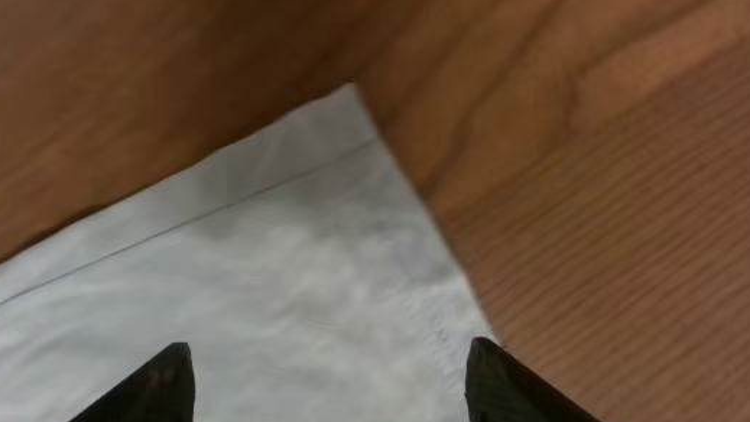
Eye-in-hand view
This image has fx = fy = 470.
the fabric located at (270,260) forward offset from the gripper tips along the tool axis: 6.5 centimetres.
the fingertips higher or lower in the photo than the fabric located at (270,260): Lower.
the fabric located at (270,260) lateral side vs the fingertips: Left.
